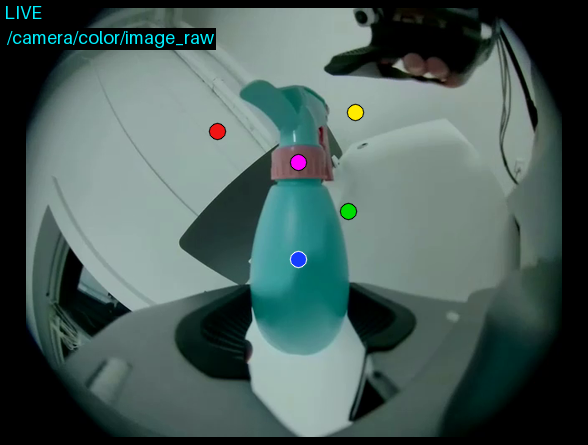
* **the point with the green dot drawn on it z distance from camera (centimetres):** 33.3
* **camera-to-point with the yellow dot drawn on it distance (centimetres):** 50.1
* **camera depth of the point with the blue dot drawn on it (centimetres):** 4.5
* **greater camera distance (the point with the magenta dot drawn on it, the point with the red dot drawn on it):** point with the red dot drawn on it
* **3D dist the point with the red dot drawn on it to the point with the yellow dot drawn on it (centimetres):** 71.8
